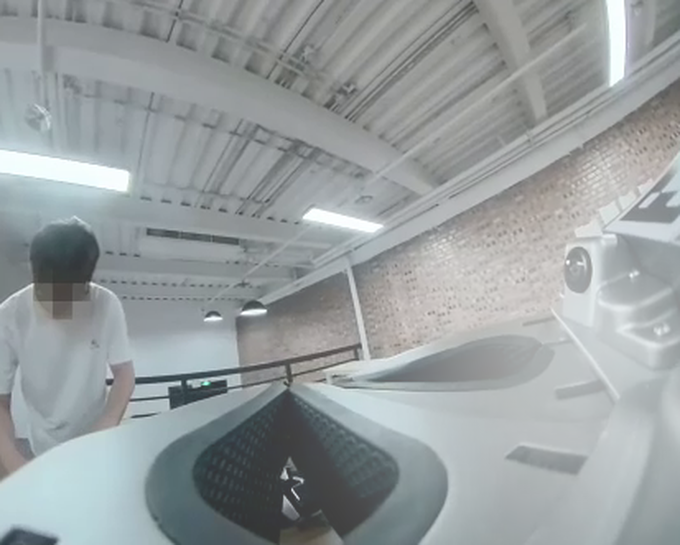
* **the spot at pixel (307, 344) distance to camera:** 5.39 m
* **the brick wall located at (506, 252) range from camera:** 3.02 m
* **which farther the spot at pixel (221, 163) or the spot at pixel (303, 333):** the spot at pixel (303, 333)
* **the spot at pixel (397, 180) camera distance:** 2.75 m
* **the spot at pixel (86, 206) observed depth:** 1.78 m
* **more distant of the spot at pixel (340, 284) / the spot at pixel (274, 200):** the spot at pixel (340, 284)
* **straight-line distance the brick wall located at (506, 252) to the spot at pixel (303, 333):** 4.12 m
